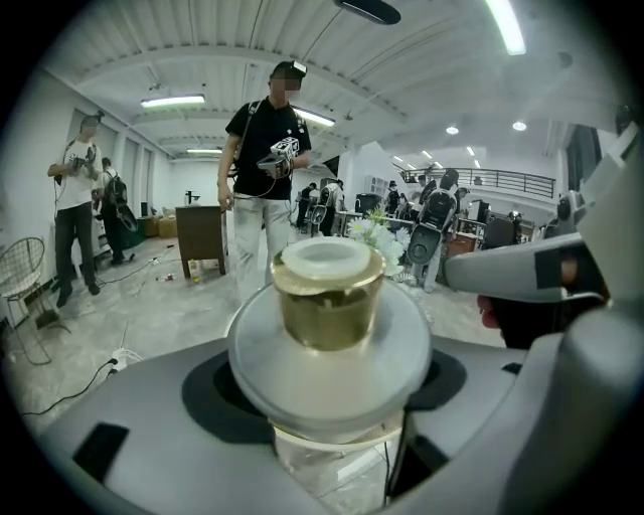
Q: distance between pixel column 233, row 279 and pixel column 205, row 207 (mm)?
762 millimetres
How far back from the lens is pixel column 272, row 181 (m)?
0.771 metres
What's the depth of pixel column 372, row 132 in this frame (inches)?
114.2 inches
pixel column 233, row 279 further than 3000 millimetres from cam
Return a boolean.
false
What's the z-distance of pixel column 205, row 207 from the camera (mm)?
1191 millimetres
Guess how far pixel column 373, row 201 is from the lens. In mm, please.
3592 millimetres
